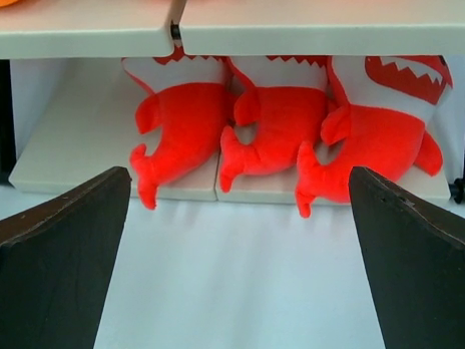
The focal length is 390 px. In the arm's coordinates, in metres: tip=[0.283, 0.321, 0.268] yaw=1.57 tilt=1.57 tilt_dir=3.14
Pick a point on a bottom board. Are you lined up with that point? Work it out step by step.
Bottom board: at (84, 133)
Where the gripper would land if lowered straight down: (270, 329)
Error right in the image ~ -0.206 m
Error up in the image ~ 0.204 m
Image right, in the arm's axes = (cos(yaw), sin(yaw)) = (cos(1.57), sin(1.57)) = (0.001, 1.000)
Image up, in the arm's axes = (-sin(yaw), cos(yaw)) = (-1.000, 0.001)
Move = error right * image right + error up * image up = -0.206 * (0.001, 1.000) + 0.204 * (-1.000, 0.001) = (-0.204, -0.206) m
New position = tip + move = (0.283, 0.321) + (-0.204, -0.206) = (0.079, 0.115) m
Length of the move = sqrt((-0.204)**2 + (-0.206)**2) = 0.290 m
Lined up (within 0.02 m)? 0.290 >= 0.02, so no
